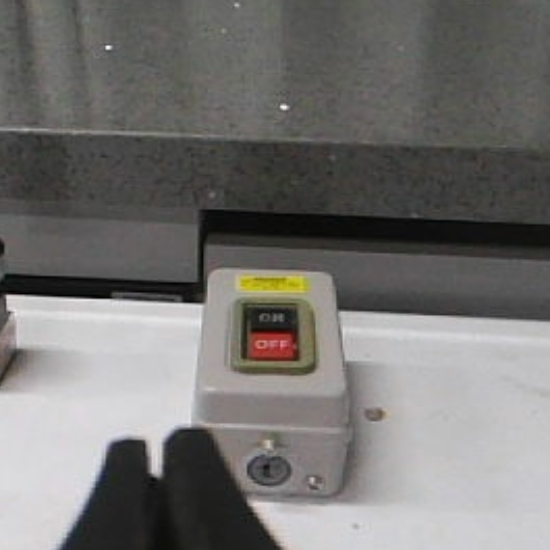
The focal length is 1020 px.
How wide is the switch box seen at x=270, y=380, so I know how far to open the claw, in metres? 0.055 metres
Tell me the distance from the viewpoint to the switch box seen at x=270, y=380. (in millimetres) 385 millimetres
